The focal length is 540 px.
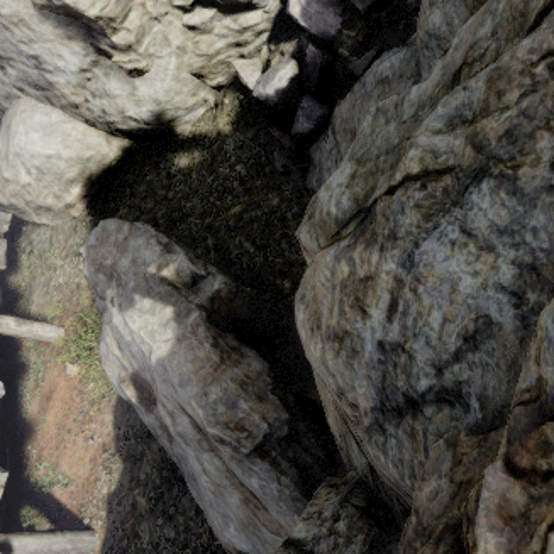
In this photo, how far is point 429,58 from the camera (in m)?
5.66

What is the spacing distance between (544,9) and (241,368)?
18.5 ft

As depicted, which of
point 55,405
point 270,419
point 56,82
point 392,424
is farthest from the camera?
point 55,405

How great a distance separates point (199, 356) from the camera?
7479 millimetres

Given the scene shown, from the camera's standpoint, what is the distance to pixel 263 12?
10.8m

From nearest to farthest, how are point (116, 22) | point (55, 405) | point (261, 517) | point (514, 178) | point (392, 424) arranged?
1. point (514, 178)
2. point (392, 424)
3. point (261, 517)
4. point (116, 22)
5. point (55, 405)

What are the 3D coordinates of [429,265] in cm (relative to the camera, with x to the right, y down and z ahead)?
(77, -8, 275)

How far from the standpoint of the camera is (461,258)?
2.65m

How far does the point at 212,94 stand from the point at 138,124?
195cm

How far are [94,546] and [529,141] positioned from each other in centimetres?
1200

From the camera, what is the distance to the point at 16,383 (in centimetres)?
1490

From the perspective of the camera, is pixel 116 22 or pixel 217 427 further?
pixel 116 22

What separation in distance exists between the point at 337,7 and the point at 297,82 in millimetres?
1586

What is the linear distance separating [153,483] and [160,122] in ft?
24.9

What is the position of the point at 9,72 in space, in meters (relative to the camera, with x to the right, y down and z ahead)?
(-7.19, -5.53, 13.82)

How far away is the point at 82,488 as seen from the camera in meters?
12.5

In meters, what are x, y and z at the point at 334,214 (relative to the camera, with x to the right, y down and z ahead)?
(0.38, -0.43, 3.56)

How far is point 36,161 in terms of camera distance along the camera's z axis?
13728 millimetres

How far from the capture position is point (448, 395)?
2672 mm

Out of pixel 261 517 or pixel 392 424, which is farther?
pixel 261 517

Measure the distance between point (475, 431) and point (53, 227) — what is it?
15069 millimetres

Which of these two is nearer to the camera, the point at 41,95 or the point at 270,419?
the point at 270,419

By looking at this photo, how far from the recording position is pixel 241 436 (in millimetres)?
6794
